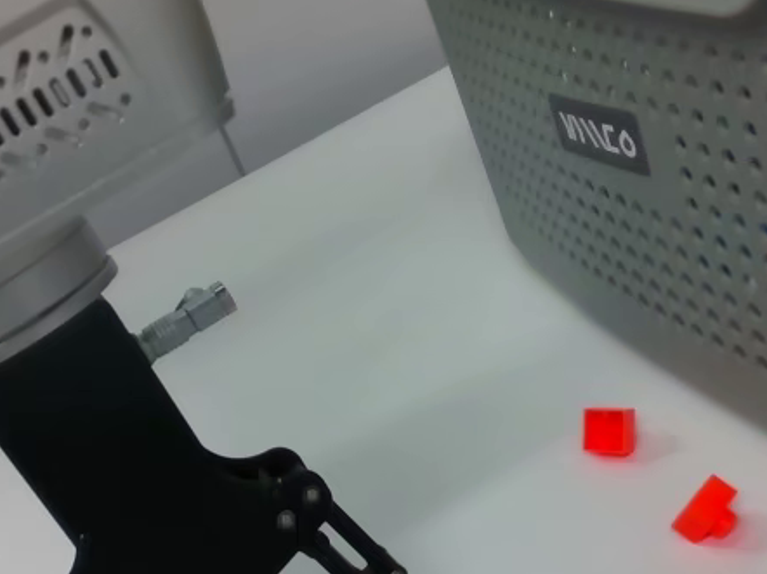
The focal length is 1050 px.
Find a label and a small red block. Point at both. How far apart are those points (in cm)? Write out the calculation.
Label: pixel (594, 130), depth ≈ 34.8 cm
Small red block: pixel (609, 429), depth ≈ 38.0 cm
Difference across the image ≈ 10.0 cm
Depth difference = 38.0 − 34.8 = 3.2 cm
Straight-line distance = √(difference across the image² + depth difference²) = √(10.0² + 3.2²) = 10.5 cm
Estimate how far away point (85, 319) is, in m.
0.234
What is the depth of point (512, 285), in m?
0.498
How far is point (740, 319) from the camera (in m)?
0.327
